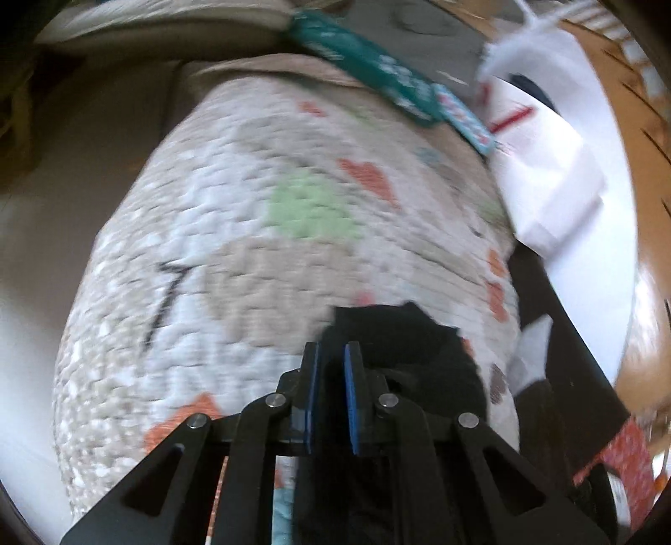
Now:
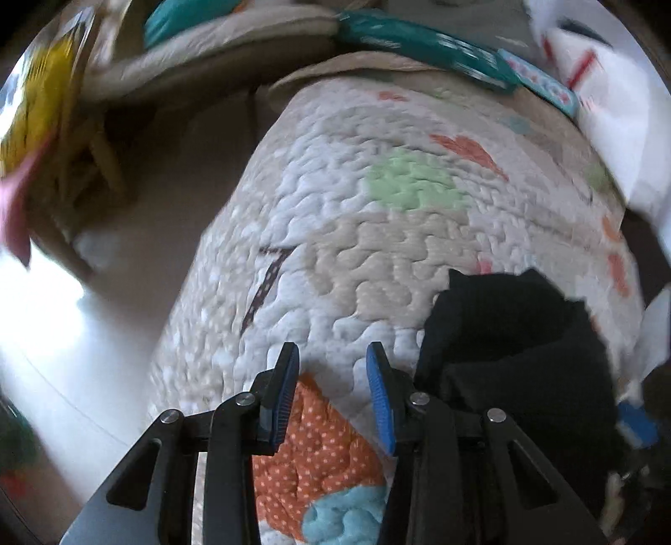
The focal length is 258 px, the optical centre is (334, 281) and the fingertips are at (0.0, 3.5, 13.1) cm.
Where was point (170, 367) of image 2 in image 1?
[75, 382]
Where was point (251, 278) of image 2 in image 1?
[151, 295]
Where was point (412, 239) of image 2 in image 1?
[304, 269]
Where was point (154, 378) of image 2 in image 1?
[60, 392]
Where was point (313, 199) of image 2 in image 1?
[214, 217]
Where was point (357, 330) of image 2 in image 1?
[249, 355]
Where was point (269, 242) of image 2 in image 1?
[169, 259]
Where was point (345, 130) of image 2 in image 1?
[257, 141]
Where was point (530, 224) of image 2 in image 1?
[415, 257]
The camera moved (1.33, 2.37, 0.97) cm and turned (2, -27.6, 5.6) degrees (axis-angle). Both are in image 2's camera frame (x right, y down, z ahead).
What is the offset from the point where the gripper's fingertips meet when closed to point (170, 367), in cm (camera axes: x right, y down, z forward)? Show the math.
In image 1: (75, 382)
Lens distortion: too large to triangulate
Depth ≈ 14.5 cm
Right of the camera ≈ -11.4 cm
Down from the camera ≈ 5.9 cm
Offset = (right, down, depth) - fingertips = (-11.4, 5.9, 14.5) - (0.0, 3.5, 13.1) = (-11.4, 2.4, 1.4) cm
Between the fingers? no
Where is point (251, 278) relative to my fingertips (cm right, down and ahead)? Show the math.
In image 1: (151, 295)
Lens distortion: too large to triangulate
Depth ≈ 15.7 cm
Right of the camera ≈ -5.2 cm
Down from the camera ≈ -0.2 cm
Offset = (right, down, depth) - fingertips = (-5.2, -0.2, 15.7) - (0.0, 3.5, 13.1) = (-5.2, -3.7, 2.6) cm
Between the fingers? no
